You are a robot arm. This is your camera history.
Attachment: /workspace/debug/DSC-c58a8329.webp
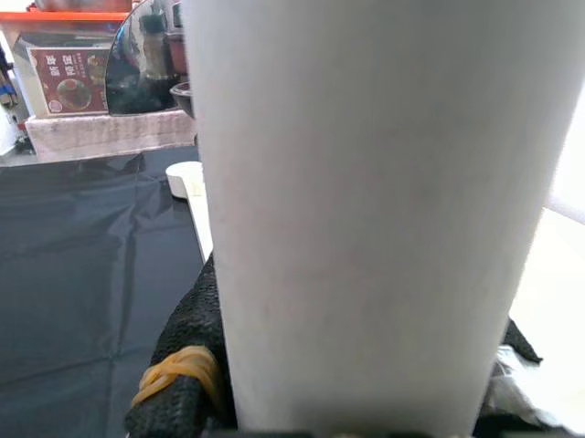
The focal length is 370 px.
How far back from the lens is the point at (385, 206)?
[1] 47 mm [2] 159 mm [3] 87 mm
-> 1
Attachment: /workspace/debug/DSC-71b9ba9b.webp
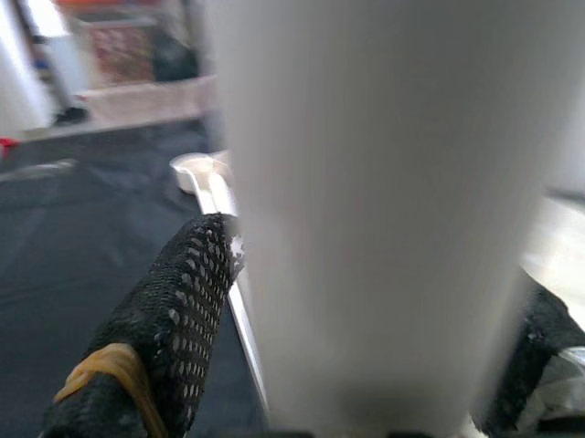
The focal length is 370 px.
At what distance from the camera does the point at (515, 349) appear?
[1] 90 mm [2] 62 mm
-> 2
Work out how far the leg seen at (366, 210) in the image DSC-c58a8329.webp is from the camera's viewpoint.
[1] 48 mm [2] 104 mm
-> 1
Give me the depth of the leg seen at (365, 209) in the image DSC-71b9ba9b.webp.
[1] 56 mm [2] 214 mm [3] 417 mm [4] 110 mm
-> 1
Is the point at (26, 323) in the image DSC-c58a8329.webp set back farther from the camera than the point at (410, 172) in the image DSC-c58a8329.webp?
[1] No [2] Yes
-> 2
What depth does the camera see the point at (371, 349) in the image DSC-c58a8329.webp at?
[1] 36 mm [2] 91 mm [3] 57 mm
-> 3
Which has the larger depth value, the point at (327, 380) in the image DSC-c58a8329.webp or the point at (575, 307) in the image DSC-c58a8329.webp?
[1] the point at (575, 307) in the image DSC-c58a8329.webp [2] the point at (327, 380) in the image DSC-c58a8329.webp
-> 1
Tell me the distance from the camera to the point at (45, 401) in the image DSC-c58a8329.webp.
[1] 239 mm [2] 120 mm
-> 1
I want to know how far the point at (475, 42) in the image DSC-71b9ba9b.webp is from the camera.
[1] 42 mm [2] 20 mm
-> 1
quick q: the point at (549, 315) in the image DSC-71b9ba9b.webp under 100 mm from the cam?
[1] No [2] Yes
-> 2
